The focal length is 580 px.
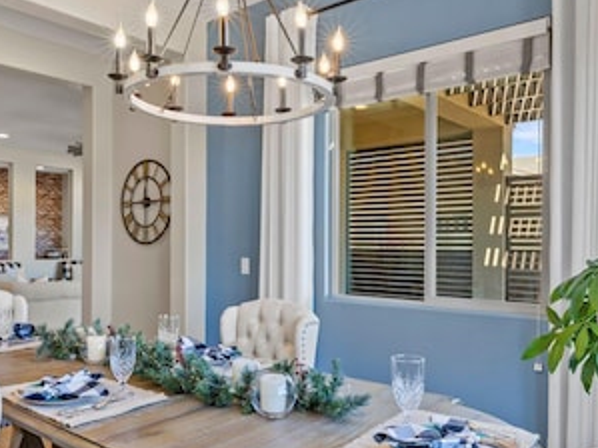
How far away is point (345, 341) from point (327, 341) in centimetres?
13

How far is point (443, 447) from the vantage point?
1383 mm

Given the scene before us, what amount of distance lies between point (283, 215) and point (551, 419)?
6.10 feet

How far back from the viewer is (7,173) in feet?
35.3

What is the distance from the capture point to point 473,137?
332 cm

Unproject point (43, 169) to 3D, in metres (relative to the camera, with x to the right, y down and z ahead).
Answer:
(-4.86, -1.02, 10.69)

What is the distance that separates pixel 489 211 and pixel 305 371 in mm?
1756

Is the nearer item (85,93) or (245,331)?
(245,331)

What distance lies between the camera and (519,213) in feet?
10.3

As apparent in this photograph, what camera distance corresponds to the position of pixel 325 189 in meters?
3.71

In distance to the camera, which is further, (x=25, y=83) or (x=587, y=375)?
(x=25, y=83)

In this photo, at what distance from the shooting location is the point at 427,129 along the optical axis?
3465 mm

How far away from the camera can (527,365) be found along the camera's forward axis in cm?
290

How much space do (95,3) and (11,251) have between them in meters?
7.63

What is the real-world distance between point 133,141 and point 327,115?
6.05 feet

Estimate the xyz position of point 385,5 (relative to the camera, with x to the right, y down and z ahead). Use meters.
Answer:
(0.49, -1.27, 3.50)

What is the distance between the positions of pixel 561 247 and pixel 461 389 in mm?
904

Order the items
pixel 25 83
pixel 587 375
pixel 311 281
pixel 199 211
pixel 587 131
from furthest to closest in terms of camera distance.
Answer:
pixel 25 83, pixel 199 211, pixel 311 281, pixel 587 131, pixel 587 375

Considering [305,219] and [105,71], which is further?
[105,71]

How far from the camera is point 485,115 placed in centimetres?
329

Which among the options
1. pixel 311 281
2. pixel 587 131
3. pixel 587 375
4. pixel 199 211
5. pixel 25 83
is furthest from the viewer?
pixel 25 83

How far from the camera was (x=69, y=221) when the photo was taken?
38.3 feet

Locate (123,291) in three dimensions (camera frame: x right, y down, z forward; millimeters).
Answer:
(-1493, 572, 4756)
